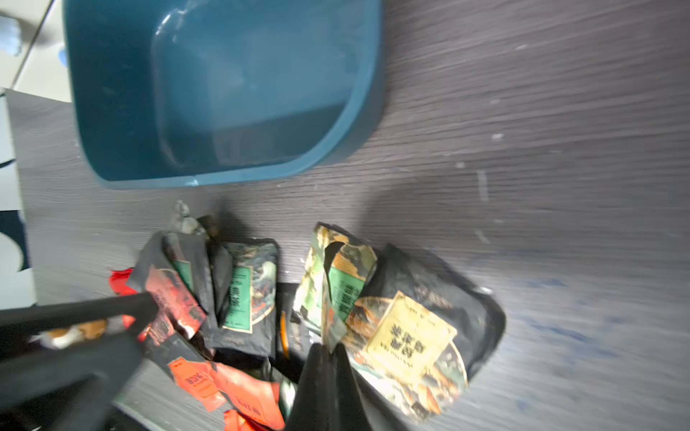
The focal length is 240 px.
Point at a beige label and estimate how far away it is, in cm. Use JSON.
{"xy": [413, 336], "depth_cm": 15.0}
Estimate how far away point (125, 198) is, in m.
0.29
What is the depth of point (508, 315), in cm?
13.6
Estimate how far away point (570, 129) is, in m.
0.12
